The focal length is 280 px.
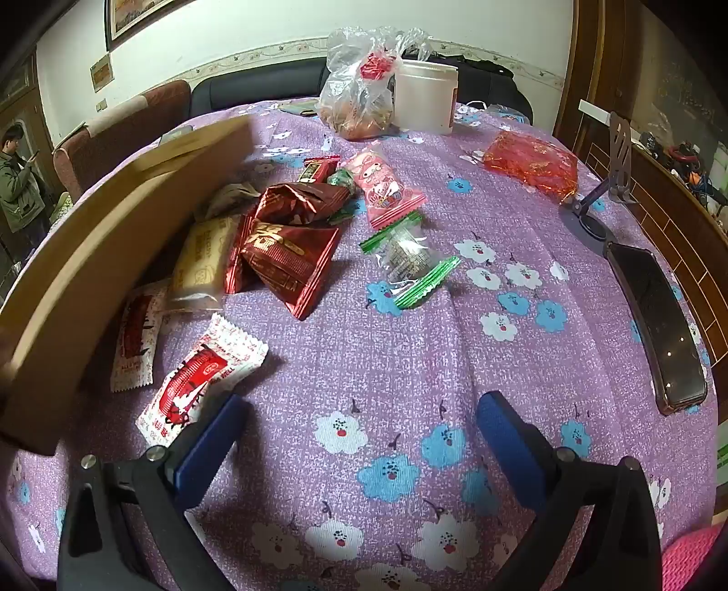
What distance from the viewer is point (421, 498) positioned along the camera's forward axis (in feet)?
0.292

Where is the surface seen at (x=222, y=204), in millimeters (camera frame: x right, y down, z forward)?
(-109, -87, 192)

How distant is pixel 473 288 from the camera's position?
0.495 feet

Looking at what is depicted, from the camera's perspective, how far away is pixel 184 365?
0.105 metres

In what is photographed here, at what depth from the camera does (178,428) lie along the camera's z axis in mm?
90

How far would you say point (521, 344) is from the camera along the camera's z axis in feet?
0.421

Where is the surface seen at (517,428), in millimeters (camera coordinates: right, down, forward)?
(51, 37, 74)

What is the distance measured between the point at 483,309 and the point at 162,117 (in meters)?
1.863

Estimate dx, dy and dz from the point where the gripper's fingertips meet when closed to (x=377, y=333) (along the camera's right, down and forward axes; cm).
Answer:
(0.8, -2.7, 0.5)

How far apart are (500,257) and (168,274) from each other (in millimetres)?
227

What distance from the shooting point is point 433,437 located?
0.104 m

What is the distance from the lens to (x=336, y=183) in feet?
0.647

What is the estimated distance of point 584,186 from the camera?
0.753 feet

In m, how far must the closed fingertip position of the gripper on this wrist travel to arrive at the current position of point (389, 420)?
0.024

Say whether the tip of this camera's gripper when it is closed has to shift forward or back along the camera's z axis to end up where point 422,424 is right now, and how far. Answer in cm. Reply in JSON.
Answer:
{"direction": "back", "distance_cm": 2.2}

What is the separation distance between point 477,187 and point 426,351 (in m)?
0.179

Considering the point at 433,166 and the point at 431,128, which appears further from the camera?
the point at 431,128

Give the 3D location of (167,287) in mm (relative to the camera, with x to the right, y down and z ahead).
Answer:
(-121, -17, 146)

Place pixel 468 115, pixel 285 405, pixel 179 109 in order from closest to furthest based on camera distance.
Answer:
pixel 285 405, pixel 468 115, pixel 179 109

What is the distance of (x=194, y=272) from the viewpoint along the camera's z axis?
0.149 metres

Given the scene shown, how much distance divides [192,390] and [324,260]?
0.302 ft

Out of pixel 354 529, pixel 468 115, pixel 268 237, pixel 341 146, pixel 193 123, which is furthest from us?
pixel 193 123

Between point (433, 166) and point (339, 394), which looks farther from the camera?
point (433, 166)

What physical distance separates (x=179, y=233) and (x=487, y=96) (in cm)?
147.6

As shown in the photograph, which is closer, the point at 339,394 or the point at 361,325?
the point at 339,394

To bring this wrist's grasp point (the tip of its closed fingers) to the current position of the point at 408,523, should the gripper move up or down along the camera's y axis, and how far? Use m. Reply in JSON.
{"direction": "down", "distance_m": 0.043}

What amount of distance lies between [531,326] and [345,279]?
0.359ft
